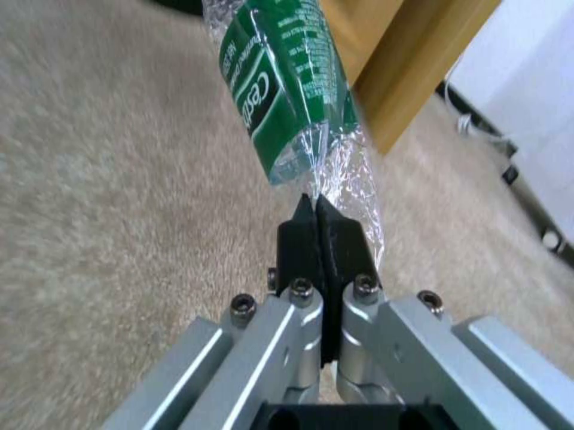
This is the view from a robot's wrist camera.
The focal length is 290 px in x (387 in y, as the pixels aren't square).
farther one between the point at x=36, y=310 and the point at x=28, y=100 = point at x=28, y=100
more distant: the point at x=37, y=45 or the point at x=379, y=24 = point at x=379, y=24
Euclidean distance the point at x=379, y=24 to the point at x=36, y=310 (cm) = 53.7
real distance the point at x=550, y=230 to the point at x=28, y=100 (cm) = 134.7
